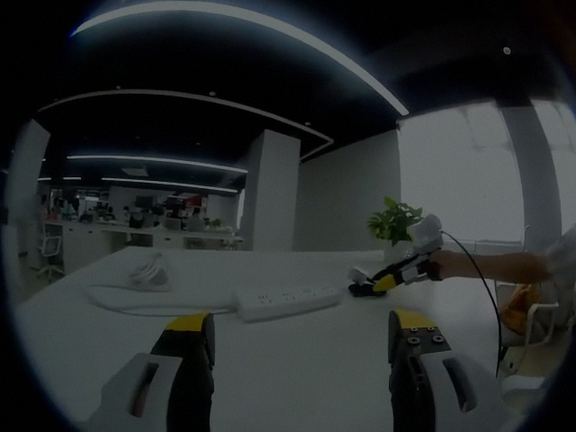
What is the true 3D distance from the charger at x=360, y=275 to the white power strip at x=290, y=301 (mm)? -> 233 mm
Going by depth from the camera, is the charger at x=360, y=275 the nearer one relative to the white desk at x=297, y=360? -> No
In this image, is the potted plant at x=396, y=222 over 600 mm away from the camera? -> Yes
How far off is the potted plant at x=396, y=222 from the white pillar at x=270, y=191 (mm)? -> 2273 mm
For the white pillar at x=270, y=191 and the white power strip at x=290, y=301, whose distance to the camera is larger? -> The white pillar
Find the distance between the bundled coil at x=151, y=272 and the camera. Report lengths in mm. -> 323 mm
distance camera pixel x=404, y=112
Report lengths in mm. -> 1911 mm
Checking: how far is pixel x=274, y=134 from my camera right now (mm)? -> 2939 mm
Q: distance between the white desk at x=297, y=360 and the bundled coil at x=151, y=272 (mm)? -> 359 mm
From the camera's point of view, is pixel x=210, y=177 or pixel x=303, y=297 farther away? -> Pixel x=210, y=177
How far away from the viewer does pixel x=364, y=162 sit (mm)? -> 2873 mm
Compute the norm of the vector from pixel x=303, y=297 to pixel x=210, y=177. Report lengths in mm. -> 5502 mm
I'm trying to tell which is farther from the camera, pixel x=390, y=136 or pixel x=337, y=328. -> Pixel x=390, y=136
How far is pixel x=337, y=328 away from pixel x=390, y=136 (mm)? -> 3003 mm
